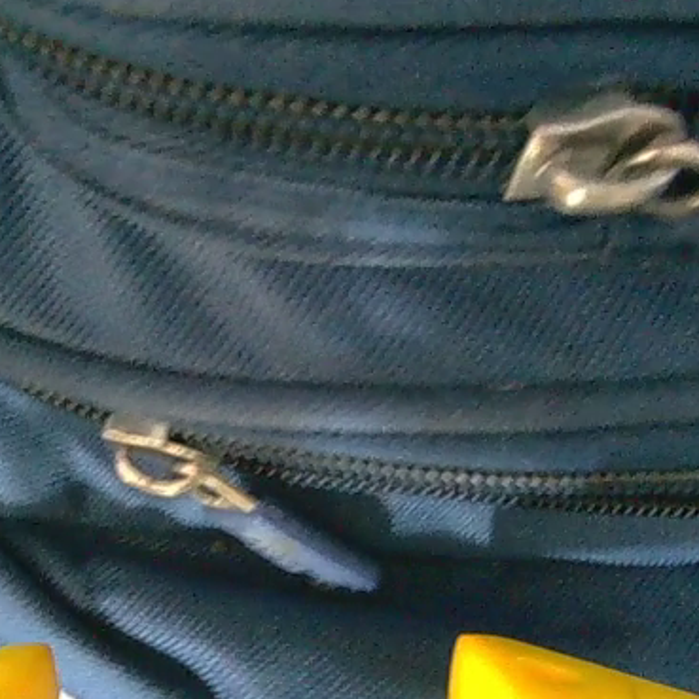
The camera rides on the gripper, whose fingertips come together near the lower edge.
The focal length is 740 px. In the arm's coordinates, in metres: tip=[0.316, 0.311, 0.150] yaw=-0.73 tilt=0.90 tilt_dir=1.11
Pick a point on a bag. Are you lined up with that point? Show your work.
Bag: pixel (209, 400)
Spot straight below the gripper: (312, 684)
Gap right in the image ≈ -0.007 m
Gap up in the image ≈ 0.039 m
Image right, in the arm's axes = (cos(yaw), sin(yaw)) = (cos(-0.73), sin(-0.73)) = (0.745, -0.667)
Image up, in the arm's axes = (-sin(yaw), cos(yaw)) = (0.667, 0.745)
Move = gap right × image right + gap up × image up = -0.007 × (0.745, -0.667) + 0.039 × (0.667, 0.745) = (0.021, 0.034) m
Goal = tip + move = (0.316, 0.311) + (0.021, 0.034) = (0.337, 0.345) m
Distance to move = √(0.021² + 0.034²) = 0.040 m
Lined up (within 0.02 m)? 0.040 ≥ 0.02, so no
